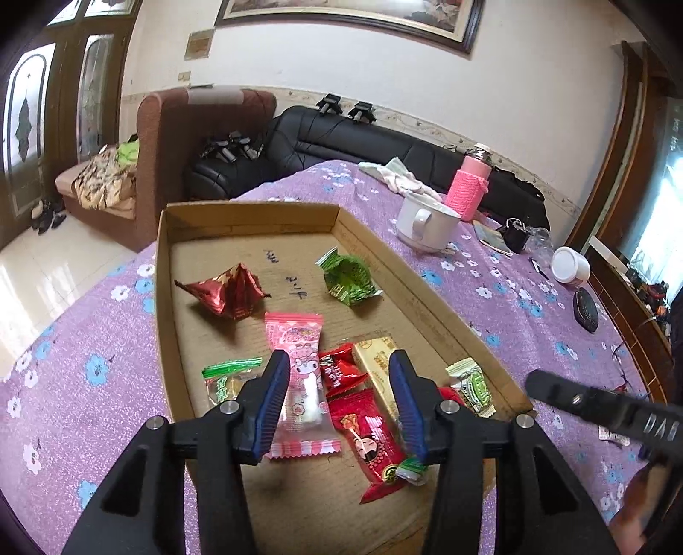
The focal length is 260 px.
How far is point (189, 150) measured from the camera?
3.293 feet

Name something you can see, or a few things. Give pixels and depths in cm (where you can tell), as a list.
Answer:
- beige bar (378,363): 17.3 cm
- dark brush (587,309)
- shallow cardboard tray (164,273)
- white jar (570,264)
- green wrapper (348,277): 22.2 cm
- black sofa (342,140): 133.7 cm

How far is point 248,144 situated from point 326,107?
0.529 m

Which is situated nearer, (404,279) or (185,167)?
(404,279)

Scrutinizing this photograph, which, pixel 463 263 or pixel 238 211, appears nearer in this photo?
pixel 238 211

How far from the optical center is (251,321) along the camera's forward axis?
0.602ft

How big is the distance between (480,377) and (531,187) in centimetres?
175.6

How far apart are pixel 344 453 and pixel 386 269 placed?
0.181 m

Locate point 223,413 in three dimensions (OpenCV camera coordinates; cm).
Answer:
(-3.8, 4.1, 7.3)

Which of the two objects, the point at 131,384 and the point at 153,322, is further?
the point at 153,322

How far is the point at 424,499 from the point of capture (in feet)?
0.374

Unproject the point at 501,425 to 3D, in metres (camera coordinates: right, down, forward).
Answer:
(0.055, 0.047, 0.067)

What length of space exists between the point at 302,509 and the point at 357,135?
1.570m

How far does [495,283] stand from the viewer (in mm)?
346

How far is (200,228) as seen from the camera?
0.232m

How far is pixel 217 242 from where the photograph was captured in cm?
24.2

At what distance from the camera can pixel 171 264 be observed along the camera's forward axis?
0.658ft

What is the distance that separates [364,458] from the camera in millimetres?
117
